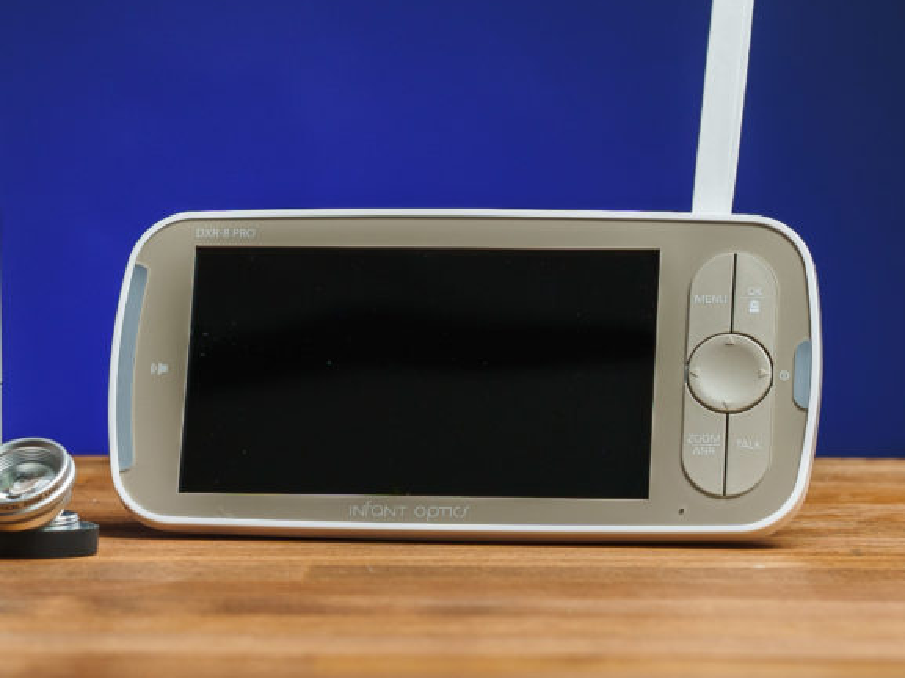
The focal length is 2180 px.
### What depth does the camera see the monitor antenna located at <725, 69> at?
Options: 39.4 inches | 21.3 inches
21.3 inches

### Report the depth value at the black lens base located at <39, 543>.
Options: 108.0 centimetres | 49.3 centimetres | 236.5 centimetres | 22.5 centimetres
49.3 centimetres

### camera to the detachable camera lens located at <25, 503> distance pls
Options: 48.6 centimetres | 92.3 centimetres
48.6 centimetres

